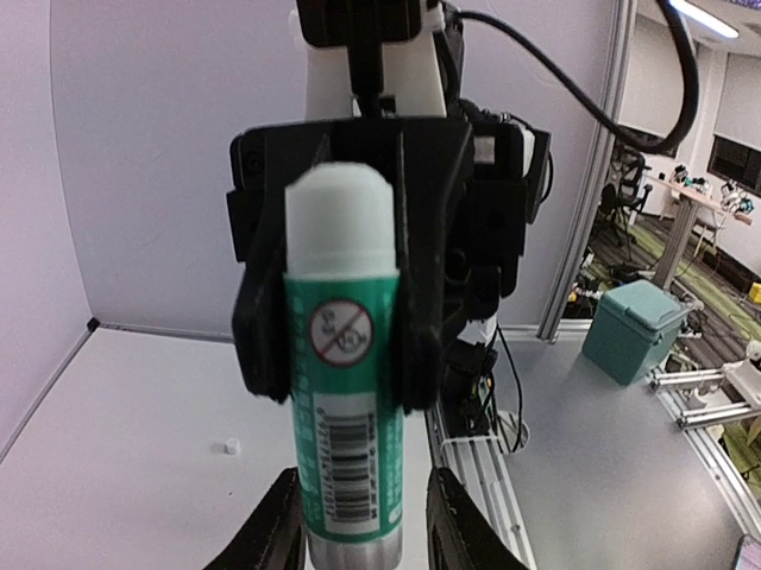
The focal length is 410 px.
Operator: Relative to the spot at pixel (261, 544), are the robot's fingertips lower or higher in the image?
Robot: higher
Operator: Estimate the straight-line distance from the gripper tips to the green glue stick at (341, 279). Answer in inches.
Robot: around 2.5 in
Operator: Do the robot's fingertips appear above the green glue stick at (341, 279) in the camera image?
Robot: no
